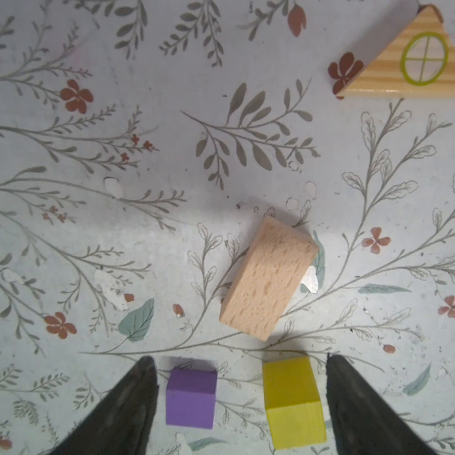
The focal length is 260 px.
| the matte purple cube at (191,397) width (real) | 3.0 centimetres |
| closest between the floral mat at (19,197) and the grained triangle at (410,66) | the grained triangle |
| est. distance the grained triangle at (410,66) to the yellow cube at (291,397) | 15.8 centimetres |
